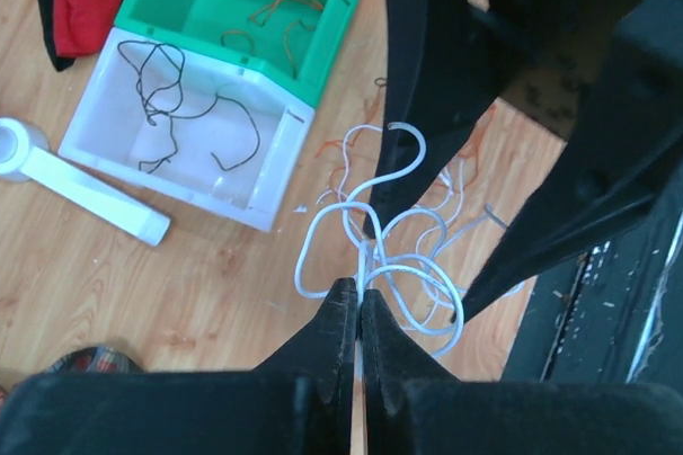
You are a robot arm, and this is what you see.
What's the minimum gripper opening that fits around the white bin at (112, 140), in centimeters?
11.8cm.
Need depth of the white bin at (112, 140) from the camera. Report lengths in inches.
17.5in.
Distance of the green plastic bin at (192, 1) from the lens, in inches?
19.4in.
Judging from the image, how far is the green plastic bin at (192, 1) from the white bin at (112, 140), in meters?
0.168m.
